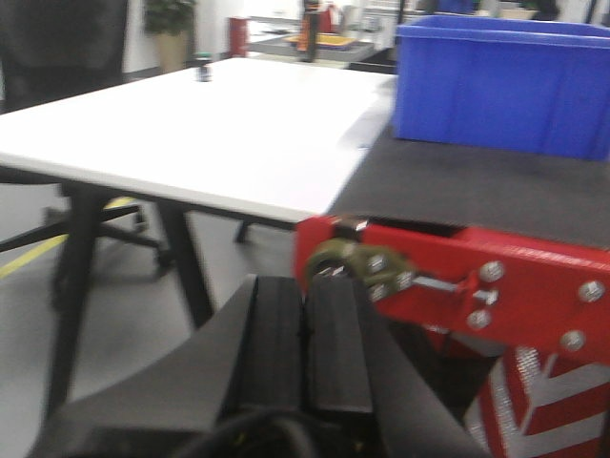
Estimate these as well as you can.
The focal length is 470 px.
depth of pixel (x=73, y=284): 110.9 centimeters
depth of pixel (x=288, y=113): 101.8 centimeters
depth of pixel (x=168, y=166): 75.2 centimeters
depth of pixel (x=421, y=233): 48.4 centimeters
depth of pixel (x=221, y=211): 65.9 centimeters
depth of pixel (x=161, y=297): 187.4 centimeters
